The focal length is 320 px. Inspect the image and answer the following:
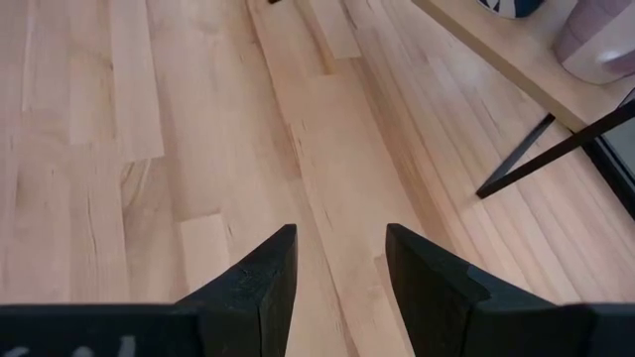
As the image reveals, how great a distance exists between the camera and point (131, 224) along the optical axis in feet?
1.02

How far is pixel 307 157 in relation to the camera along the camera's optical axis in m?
0.37

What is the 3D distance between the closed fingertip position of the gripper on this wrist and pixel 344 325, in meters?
0.23

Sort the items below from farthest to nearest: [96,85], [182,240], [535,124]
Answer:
[535,124], [96,85], [182,240]

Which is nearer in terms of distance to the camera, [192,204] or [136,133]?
[192,204]

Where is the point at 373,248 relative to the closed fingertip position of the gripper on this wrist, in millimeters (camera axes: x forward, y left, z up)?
(228, -50, -52)

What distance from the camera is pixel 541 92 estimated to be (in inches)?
10.43

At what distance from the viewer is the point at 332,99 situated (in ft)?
1.36

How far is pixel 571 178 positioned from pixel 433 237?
0.22 m

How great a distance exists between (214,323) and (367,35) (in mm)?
501

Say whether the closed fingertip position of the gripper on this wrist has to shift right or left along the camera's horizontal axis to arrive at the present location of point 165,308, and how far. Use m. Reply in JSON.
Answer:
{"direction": "left", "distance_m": 0.027}

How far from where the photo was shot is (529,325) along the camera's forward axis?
1.82 inches

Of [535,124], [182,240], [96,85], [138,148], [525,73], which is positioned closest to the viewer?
[525,73]

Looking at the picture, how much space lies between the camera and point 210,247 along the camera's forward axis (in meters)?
0.31

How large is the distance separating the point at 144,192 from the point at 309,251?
178mm

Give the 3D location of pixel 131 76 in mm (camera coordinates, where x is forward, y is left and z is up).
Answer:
(385, 223, 126)

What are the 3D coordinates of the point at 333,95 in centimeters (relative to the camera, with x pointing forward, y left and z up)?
(41.6, -2.3, 11.1)

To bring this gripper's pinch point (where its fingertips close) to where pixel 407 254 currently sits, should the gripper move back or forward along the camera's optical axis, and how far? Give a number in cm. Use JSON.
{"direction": "back", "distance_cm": 2.2}

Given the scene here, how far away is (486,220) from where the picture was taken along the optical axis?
0.37 meters

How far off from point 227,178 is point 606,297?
1.435ft

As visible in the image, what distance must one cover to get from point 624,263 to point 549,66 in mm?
271

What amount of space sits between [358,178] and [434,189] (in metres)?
0.09

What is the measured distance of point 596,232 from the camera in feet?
1.26

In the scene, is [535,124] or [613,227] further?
[535,124]

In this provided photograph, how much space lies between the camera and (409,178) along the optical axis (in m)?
0.38

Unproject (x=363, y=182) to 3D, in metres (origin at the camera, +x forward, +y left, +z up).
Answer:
(0.368, -0.055, -0.002)
